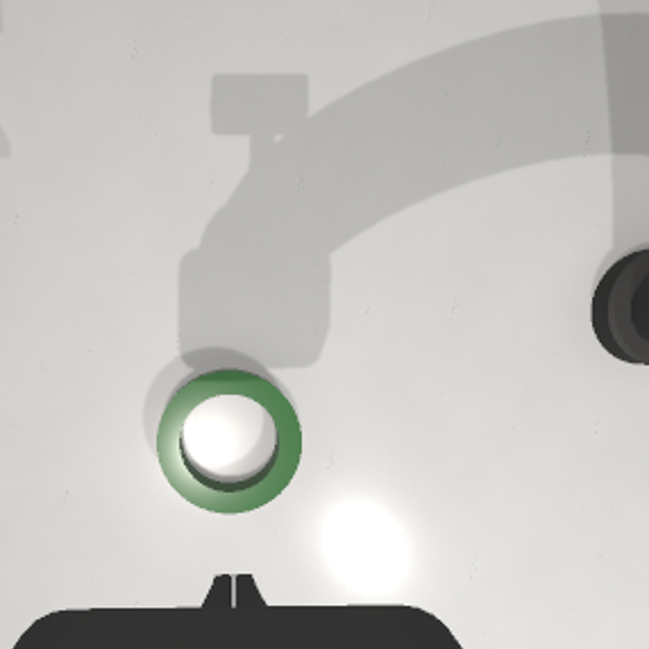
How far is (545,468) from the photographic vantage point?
430 millimetres

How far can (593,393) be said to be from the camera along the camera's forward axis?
439mm

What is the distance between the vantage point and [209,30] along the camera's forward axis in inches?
14.98

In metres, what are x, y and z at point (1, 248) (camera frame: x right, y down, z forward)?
(-0.249, -0.056, 0.342)

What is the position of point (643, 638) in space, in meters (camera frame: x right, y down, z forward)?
(0.267, 0.278, 0.447)

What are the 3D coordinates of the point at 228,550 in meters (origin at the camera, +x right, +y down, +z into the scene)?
(-0.081, 0.191, 0.373)

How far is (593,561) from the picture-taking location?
438mm

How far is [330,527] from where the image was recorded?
15.42 inches

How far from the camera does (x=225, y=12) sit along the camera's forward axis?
1.257ft

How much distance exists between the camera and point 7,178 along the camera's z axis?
1.132 ft

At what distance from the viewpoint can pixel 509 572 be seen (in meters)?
0.42

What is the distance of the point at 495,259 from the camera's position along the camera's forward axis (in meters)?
0.42
